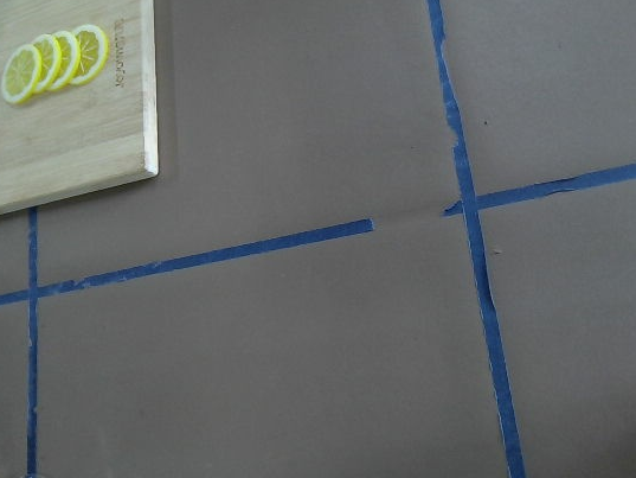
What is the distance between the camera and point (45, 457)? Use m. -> 0.468 m.
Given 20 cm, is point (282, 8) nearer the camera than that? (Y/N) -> N.
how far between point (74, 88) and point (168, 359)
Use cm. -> 27.2 cm.
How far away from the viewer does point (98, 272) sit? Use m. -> 0.488 m.
